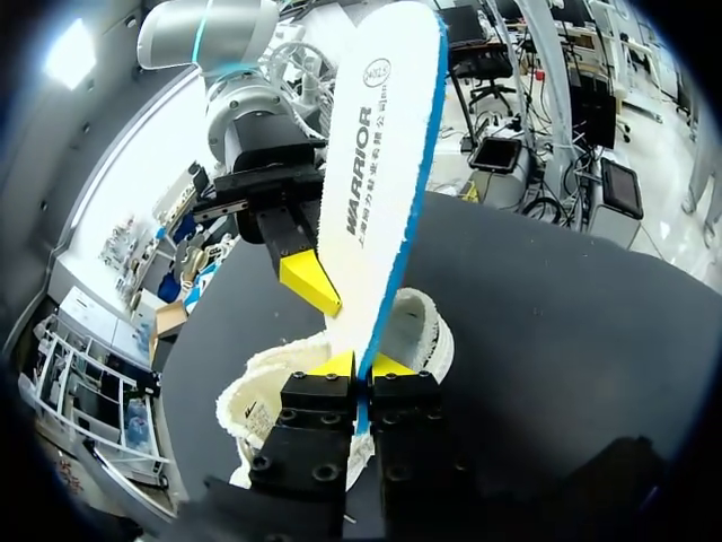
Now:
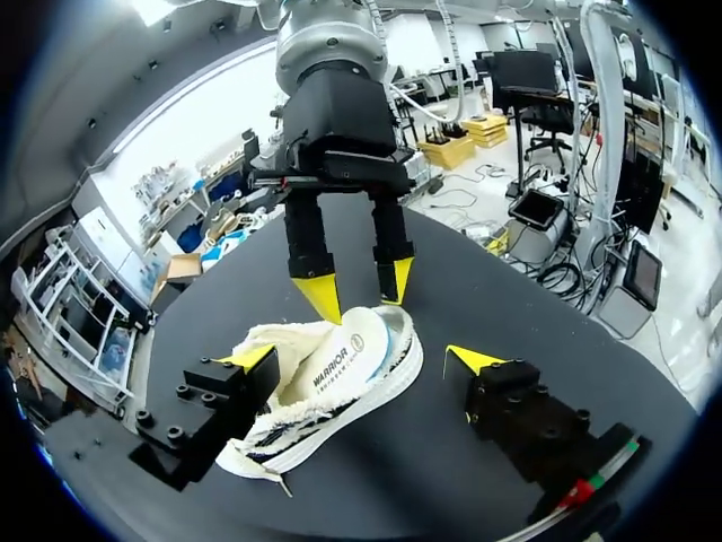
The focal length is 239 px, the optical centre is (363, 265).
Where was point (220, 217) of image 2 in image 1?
[189, 256]
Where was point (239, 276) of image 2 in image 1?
[223, 307]
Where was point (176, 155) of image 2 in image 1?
[131, 209]
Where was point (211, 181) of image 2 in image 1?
[171, 225]
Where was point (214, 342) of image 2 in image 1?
[220, 384]
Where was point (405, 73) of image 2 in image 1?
[329, 65]
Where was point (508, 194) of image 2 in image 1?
[463, 150]
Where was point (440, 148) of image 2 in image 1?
hidden
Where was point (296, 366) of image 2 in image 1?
hidden
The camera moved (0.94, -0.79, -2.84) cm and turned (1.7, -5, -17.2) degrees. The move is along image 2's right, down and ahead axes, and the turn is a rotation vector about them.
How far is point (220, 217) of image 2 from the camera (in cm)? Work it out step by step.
Same point in image 1: (189, 256)
Lens distortion: too large to triangulate
Depth by eye: about 107.1 cm
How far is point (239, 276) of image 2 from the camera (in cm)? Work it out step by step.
Same point in image 1: (223, 307)
Lens distortion: too large to triangulate
Depth by eye: about 45.5 cm
